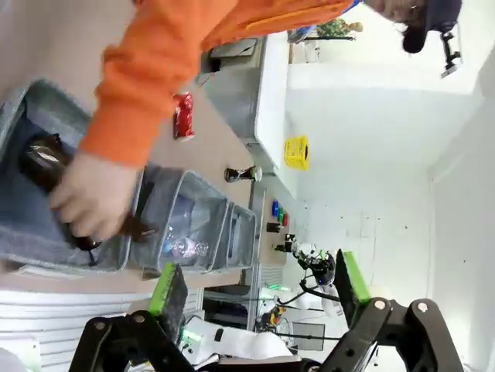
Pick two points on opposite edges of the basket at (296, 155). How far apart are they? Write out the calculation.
Real span ≈ 29.8 cm
Edges: (296, 137), (296, 168)
Span in pixels = 168 - 137 = 31 px
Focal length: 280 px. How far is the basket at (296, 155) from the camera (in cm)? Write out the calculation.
Distance from the camera = focal length × real span / span in pixels = 280 × 29.8 / 31 = 269.2 cm
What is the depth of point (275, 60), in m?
1.817
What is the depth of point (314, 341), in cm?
264.0
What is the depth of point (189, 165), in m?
0.803
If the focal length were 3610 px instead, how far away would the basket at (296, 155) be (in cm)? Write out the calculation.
Distance from the camera = focal length × real span / span in pixels = 3610 × 29.8 / 31 = 3470.3 cm
